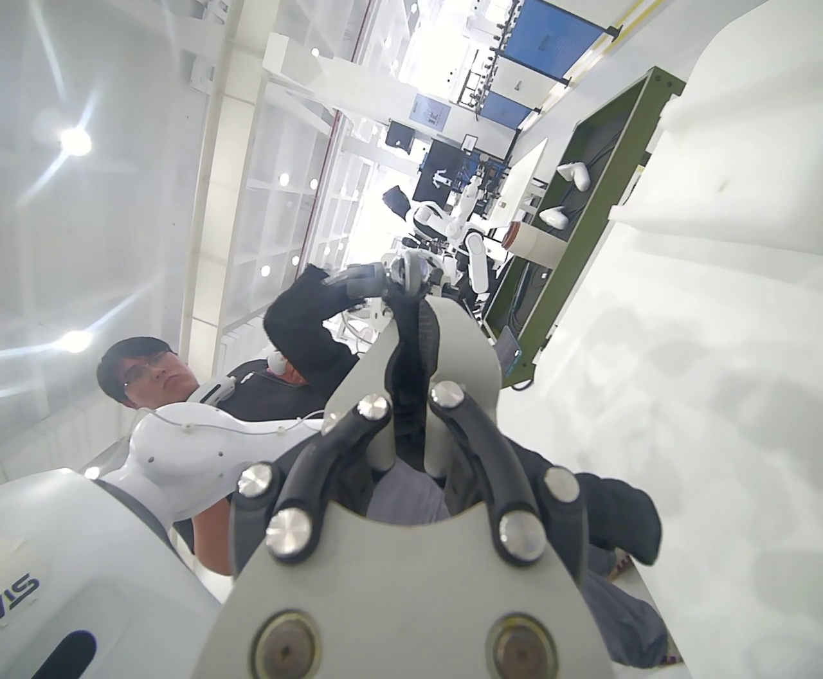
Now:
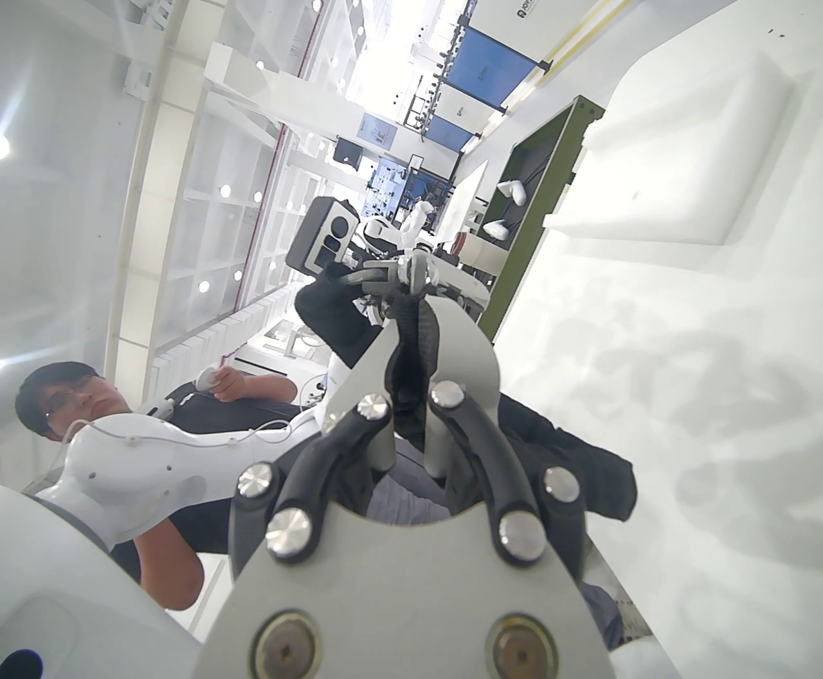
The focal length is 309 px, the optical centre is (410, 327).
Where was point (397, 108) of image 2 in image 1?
[451, 86]
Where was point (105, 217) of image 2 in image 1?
[177, 207]
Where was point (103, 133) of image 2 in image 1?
[173, 127]
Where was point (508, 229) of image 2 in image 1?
[567, 217]
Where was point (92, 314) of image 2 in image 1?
[169, 296]
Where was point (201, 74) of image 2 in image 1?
[260, 65]
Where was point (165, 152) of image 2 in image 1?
[229, 143]
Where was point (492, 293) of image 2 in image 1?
[547, 288]
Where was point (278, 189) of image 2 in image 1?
[332, 175]
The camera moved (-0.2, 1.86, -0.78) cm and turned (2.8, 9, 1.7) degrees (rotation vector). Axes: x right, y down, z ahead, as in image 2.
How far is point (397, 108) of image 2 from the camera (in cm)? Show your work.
Match in image 1: (451, 86)
Lens distortion: too large to triangulate
Depth ≈ 575.1 cm
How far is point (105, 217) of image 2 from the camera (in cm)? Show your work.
Match in image 1: (177, 207)
Lens distortion: too large to triangulate
Depth ≈ 348.7 cm
